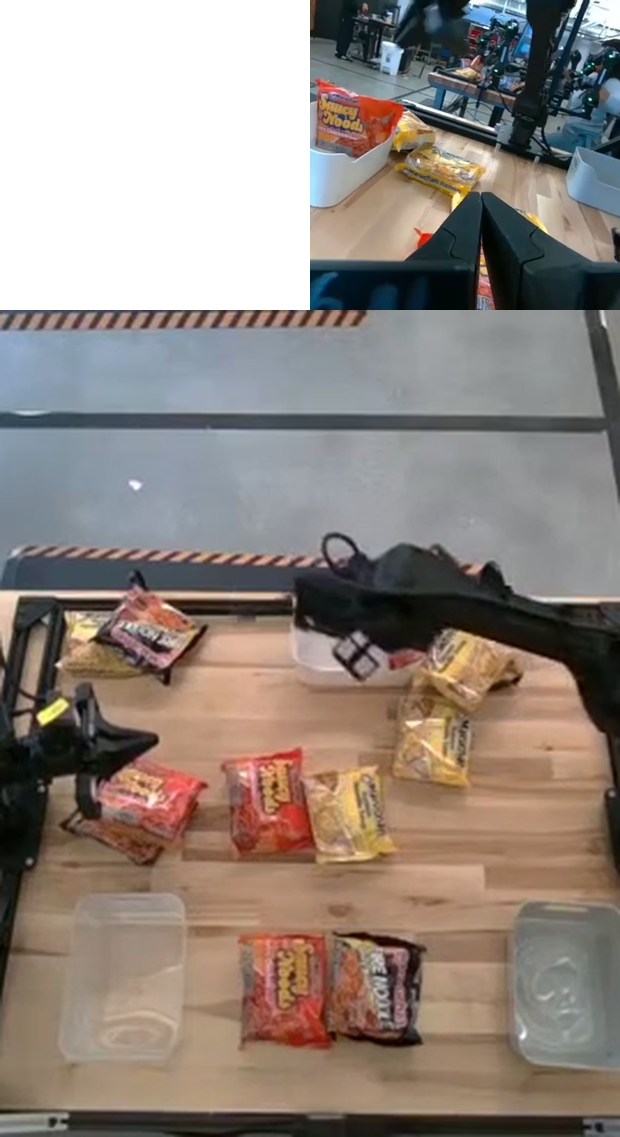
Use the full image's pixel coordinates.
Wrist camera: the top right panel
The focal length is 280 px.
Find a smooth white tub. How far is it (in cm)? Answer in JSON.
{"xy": [311, 168], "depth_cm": 32.3}
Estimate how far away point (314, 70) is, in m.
4.435
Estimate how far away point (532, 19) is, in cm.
53.2
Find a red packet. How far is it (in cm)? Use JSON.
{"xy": [354, 125], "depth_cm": 45.5}
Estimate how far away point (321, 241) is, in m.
0.302
